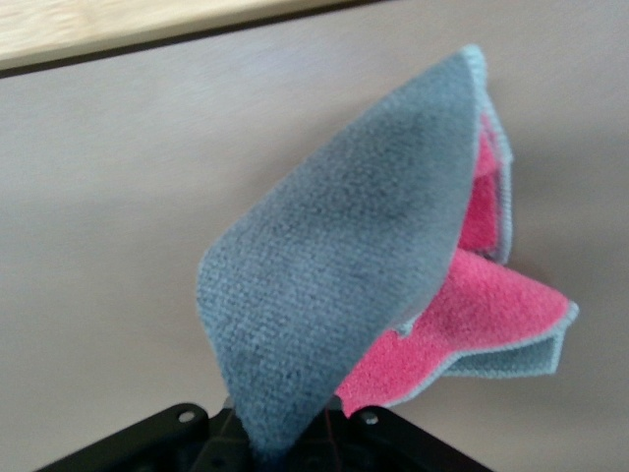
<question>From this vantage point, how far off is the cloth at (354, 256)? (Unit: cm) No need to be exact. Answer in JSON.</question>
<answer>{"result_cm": 11}</answer>
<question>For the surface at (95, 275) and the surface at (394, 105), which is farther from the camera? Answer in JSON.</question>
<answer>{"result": "surface at (95, 275)"}</answer>
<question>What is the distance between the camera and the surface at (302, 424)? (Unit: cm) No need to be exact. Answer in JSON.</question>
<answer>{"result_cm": 11}</answer>
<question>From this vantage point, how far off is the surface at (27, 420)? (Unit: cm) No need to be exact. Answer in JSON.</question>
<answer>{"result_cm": 22}</answer>
